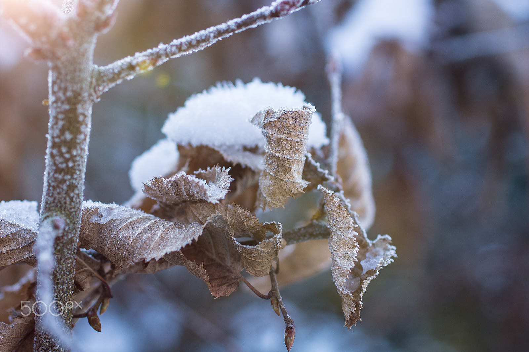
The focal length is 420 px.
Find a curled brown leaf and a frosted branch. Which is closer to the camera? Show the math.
Curled brown leaf: pixel (353, 256), depth: about 12.8 cm
Frosted branch: pixel (335, 111), depth: about 19.2 cm
Compare the depths: 12.8 < 19.2
Answer: curled brown leaf
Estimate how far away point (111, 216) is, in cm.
13.3
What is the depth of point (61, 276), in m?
0.114
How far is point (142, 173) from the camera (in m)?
0.181
